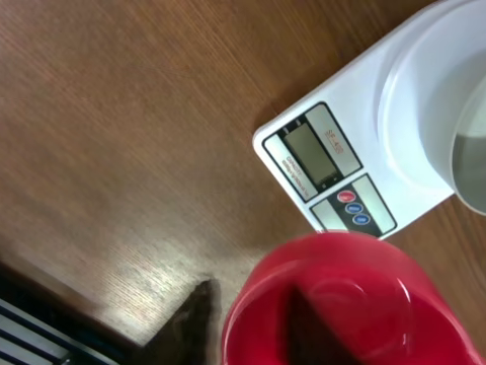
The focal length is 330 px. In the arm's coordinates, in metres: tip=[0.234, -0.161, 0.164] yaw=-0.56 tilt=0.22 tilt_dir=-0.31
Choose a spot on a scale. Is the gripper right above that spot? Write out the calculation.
Scale: pixel (362, 187)
Where the gripper would land: (205, 138)
Error right in the image ≈ 0.127 m
Error up in the image ≈ -0.041 m
Image right, in the arm's axes = (cos(yaw), sin(yaw)) = (cos(-0.56), sin(-0.56)) = (0.847, -0.531)
Image up, in the arm's axes = (-sin(yaw), cos(yaw)) = (0.531, 0.847)
Move = error right · image right + error up · image up = 0.127 · (0.847, -0.531) + (-0.041) · (0.531, 0.847) = (0.086, -0.102) m
Target = tip + move = (0.234, -0.161) + (0.086, -0.102) = (0.320, -0.263) m
Length of the move = √(0.086² + (-0.102)²) = 0.133 m
Lined up (within 0.02 m)? 0.133 ≥ 0.02, so no
